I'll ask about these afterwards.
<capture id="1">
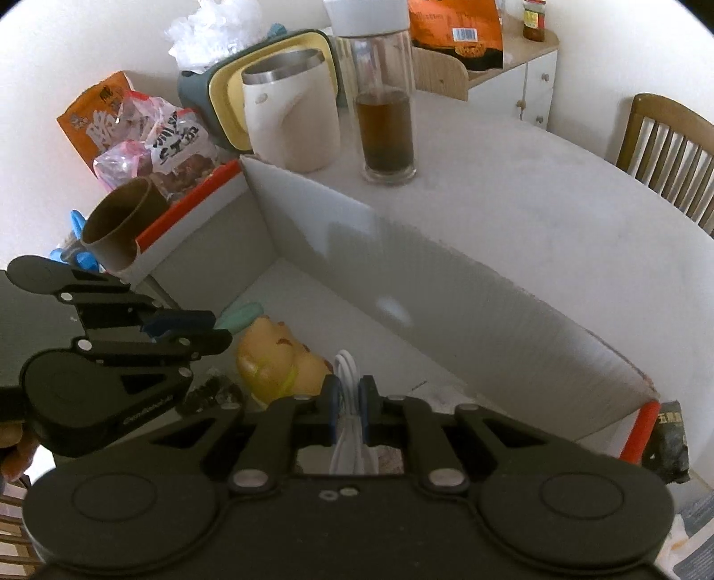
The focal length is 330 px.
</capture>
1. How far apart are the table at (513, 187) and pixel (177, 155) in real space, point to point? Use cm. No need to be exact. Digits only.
36
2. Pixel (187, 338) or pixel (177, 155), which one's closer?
pixel (187, 338)
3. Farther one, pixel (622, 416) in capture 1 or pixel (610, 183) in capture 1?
pixel (610, 183) in capture 1
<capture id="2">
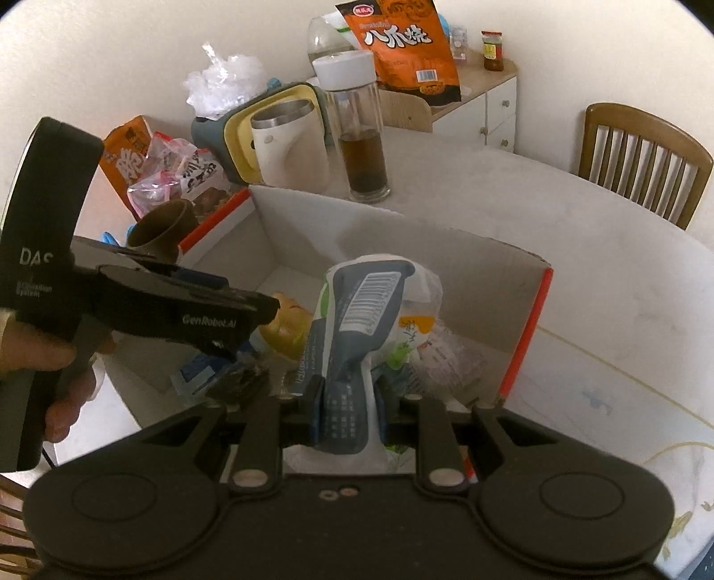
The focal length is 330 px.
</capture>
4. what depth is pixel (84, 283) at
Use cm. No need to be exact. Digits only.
11
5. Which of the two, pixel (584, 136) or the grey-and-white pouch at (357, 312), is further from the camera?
pixel (584, 136)
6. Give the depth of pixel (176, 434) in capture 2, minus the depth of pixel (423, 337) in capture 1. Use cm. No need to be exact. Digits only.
-13
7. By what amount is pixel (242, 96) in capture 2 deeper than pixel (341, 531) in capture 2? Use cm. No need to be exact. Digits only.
34
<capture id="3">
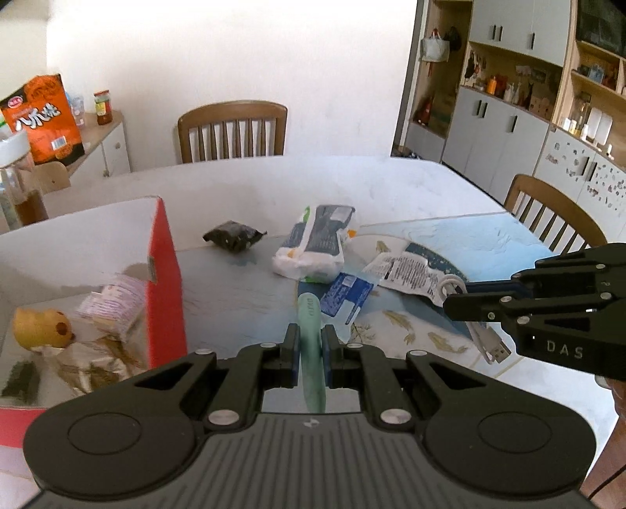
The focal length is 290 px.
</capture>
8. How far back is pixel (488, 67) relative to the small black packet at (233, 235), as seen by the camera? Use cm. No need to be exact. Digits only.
154
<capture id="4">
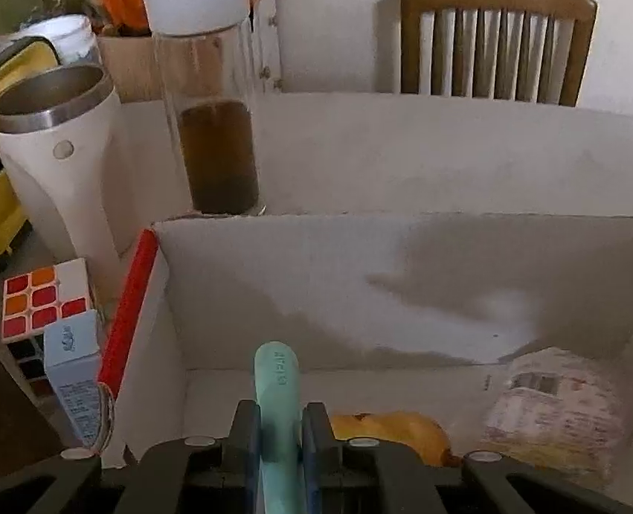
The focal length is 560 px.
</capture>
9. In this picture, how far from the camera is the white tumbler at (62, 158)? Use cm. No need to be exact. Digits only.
31
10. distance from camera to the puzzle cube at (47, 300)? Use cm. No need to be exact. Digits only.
29
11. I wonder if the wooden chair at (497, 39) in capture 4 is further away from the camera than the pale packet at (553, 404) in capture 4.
yes
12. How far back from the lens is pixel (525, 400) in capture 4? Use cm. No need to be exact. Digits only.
26
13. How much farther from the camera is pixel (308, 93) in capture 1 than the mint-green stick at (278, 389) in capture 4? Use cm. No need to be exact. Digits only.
13
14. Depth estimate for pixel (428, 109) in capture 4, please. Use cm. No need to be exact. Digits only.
57
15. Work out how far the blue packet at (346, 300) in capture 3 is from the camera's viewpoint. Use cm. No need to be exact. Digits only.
31
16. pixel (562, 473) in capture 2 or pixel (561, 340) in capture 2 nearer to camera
pixel (562, 473) in capture 2
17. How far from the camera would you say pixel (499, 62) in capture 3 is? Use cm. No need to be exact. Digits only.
177
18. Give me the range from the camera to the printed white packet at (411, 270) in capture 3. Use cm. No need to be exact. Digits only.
35
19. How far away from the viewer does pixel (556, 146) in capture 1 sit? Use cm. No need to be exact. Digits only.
33
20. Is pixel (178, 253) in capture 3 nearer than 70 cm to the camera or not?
yes
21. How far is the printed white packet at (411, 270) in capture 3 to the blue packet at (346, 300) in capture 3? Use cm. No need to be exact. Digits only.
10
